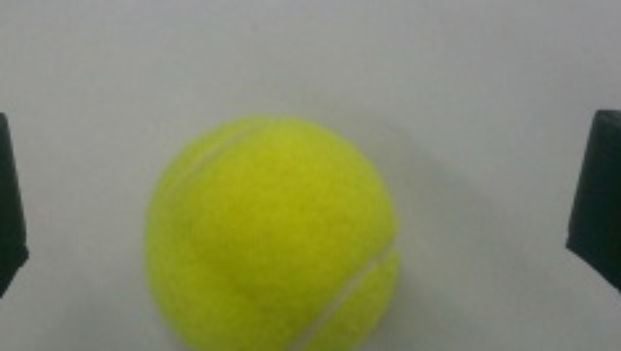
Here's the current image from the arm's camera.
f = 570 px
**Question:** depth from camera for point (116, 163)
A: 203 millimeters B: 767 millimeters C: 395 millimeters
**Answer:** A

**Question:** Tell me the distance between the camera and point (87, 98).
A: 147 millimeters B: 216 millimeters
**Answer:** B

**Question:** How far into the scene is point (362, 166), counting from the camera?
A: 1260 millimeters B: 142 millimeters C: 295 millimeters D: 609 millimeters
**Answer:** B

**Question:** Tell which is farther away: point (585, 103) or point (281, 6).
A: point (281, 6) B: point (585, 103)
**Answer:** A

**Question:** In three-dimensional space, how far apart are point (239, 72) and point (87, 98)?
A: 62 millimeters B: 38 millimeters
**Answer:** A

